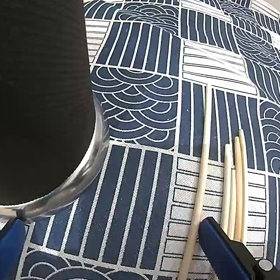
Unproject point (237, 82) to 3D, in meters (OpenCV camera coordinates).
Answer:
(0.098, -0.058, 0.188)

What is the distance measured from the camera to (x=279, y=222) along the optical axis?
12.3cm

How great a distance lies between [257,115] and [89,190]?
156 millimetres

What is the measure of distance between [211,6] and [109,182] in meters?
0.329

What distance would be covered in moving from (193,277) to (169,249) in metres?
0.024

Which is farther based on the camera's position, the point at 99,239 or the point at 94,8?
the point at 94,8

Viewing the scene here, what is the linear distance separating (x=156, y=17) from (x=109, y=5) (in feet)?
0.209

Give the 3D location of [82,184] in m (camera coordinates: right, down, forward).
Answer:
(-0.034, 0.026, 0.117)

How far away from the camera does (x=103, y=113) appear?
14.9cm

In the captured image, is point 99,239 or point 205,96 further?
point 205,96

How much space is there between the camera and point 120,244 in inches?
4.16

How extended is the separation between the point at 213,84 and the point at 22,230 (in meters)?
0.185

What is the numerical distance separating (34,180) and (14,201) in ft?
0.073

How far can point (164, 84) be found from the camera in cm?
17.1

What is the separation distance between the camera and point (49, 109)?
70 mm

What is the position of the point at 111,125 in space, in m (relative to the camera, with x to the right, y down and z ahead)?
(-0.020, -0.010, 0.144)

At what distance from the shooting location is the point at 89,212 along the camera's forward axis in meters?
0.113

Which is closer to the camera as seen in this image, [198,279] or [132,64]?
[198,279]

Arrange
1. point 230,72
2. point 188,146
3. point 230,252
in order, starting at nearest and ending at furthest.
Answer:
point 230,252, point 188,146, point 230,72

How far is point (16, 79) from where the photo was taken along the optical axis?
0.050 m

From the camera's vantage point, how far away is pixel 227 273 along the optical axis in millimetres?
74

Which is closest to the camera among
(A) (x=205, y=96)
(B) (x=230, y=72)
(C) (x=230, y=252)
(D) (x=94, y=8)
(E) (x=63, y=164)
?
(C) (x=230, y=252)

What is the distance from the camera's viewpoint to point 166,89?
0.168 metres
